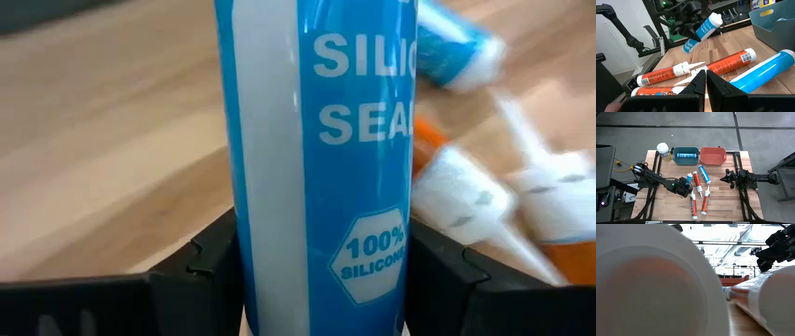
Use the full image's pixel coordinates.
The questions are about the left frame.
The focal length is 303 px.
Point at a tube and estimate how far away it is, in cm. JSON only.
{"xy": [321, 160], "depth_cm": 6.0}
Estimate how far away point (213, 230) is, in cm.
8.3
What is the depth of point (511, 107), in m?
0.304
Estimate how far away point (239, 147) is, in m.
0.065
